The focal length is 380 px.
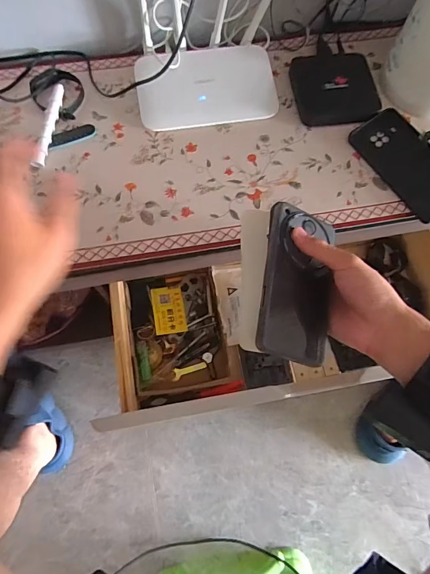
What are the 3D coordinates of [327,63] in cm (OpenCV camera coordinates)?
(16.6, -33.1, 56.2)

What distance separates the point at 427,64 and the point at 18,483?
0.771m

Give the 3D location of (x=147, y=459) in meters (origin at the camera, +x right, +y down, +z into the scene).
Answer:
(-0.140, 0.357, 0.784)

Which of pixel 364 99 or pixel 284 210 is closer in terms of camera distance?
pixel 284 210

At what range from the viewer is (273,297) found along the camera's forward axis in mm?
368

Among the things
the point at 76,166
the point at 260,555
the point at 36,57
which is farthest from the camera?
the point at 260,555

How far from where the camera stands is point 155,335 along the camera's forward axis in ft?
2.160

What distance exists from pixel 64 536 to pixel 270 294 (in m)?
0.693

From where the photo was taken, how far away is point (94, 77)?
56.6 centimetres

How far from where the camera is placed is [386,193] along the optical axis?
51.8cm

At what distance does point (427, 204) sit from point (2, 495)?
0.645m

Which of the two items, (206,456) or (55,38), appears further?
(206,456)

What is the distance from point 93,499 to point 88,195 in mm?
609

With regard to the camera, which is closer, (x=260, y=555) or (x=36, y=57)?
(x=36, y=57)

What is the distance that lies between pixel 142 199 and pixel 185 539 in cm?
65.4

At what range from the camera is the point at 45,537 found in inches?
28.82

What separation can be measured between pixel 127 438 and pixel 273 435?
30.6cm

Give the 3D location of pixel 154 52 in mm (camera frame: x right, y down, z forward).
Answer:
(-88, -338, 547)

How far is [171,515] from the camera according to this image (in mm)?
756

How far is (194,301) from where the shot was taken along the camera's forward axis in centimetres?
69.0

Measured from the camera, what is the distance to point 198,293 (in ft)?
2.279

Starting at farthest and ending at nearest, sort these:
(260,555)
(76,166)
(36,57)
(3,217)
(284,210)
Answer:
(260,555) > (36,57) > (76,166) > (284,210) > (3,217)

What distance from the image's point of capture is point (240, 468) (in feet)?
2.578
